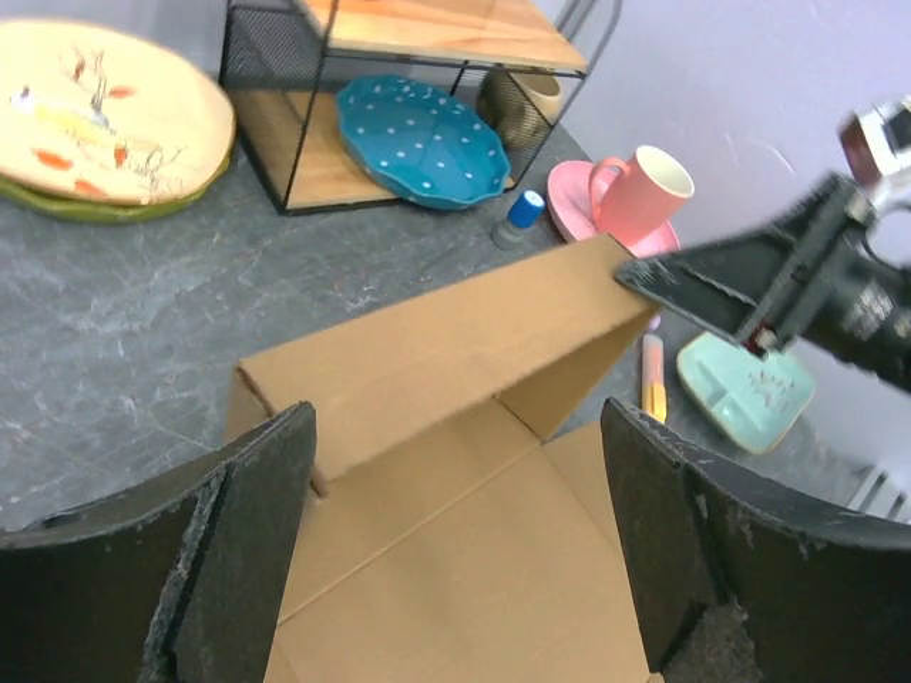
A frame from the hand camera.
Input: Under 0.4 meters from my fingertips to the box at (460,558)? Write 1 for yes and 0 for no.
Output: 1
